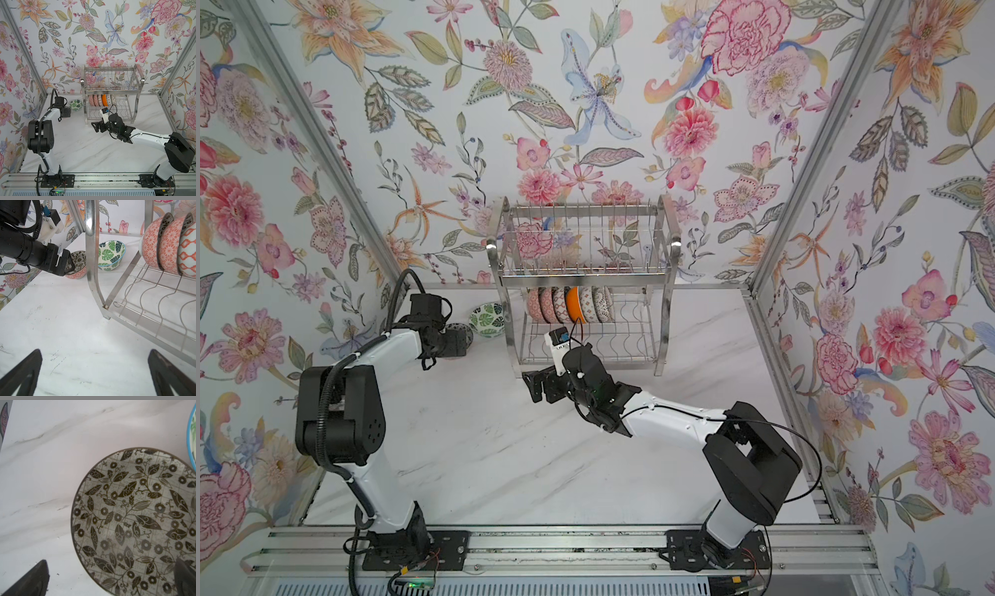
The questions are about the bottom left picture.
the black-and-white floral bowl at (143, 521) distance from lens = 15 cm.
